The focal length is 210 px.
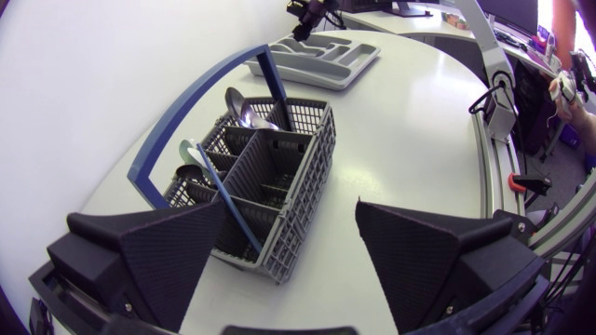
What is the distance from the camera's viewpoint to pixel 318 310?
0.200m

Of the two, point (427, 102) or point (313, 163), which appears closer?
point (313, 163)

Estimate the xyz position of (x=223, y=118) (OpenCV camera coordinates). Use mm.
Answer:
(-97, -49, 297)

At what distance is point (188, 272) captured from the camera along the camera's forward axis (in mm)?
65

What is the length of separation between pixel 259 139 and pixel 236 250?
0.487 feet

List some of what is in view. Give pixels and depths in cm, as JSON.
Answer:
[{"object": "blue handle", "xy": [277, 88], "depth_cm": 28.0}]

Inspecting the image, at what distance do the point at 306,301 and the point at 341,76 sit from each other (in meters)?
0.506

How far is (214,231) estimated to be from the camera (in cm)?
9.0

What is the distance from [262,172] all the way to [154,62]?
611 millimetres

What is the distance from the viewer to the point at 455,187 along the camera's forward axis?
10.14 inches

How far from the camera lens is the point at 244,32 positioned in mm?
869

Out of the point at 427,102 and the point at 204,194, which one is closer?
the point at 204,194

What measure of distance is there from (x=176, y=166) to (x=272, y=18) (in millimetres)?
961

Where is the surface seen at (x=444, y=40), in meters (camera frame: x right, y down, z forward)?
(1.473, -1.058, 1.388)

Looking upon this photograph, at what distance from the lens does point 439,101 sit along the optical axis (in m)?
0.396

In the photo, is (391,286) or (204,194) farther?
(204,194)

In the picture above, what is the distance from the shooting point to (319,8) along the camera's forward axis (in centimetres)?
44.3

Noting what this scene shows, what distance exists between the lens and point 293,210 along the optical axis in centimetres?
19.6
